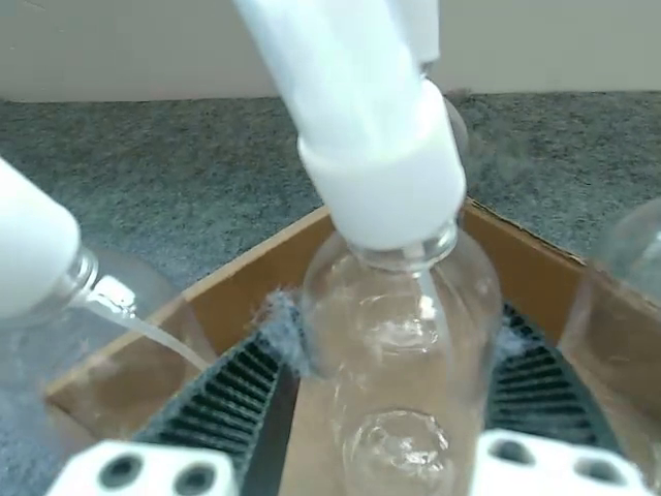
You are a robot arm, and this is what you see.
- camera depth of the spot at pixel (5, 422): 183 mm
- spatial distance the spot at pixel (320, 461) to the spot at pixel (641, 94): 285 mm
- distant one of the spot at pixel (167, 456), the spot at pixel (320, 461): The spot at pixel (320, 461)
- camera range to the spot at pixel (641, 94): 285 mm
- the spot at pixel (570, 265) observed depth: 151 mm
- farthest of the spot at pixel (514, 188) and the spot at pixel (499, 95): The spot at pixel (499, 95)
